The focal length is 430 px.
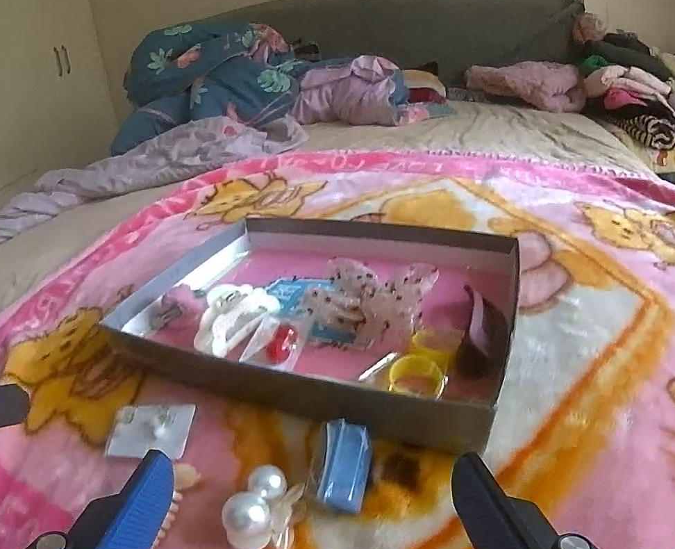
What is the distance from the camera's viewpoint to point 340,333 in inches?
12.76

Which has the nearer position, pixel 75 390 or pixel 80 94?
pixel 75 390

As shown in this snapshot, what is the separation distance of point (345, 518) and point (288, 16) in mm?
2368

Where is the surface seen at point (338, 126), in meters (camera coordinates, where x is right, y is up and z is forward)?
(0.008, 0.469, 1.296)

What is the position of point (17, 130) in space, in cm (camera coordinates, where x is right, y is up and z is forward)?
(-180.9, 94.0, 187.0)

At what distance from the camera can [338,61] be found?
132.7cm

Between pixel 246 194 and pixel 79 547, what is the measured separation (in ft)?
2.192

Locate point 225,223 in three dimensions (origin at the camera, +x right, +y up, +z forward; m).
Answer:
(-0.155, 0.074, 0.583)

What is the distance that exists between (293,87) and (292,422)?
51.12 inches

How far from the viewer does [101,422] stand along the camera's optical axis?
26.8cm

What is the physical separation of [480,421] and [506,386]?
7.5 centimetres

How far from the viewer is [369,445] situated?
0.216 meters

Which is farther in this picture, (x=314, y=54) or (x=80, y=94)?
(x=80, y=94)

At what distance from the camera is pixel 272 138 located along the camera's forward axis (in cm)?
115.3

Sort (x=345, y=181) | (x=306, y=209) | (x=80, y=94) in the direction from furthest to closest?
(x=80, y=94) > (x=345, y=181) > (x=306, y=209)

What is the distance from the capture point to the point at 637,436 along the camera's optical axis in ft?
0.658

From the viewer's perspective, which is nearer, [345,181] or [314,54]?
[345,181]

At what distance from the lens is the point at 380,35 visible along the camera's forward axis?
188.0 cm

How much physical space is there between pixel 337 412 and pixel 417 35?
2.060 metres

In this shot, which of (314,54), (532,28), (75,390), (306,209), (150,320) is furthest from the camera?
(314,54)

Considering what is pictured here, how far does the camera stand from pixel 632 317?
0.307 meters

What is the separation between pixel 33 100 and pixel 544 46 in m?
2.745

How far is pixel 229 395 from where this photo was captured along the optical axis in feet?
0.898
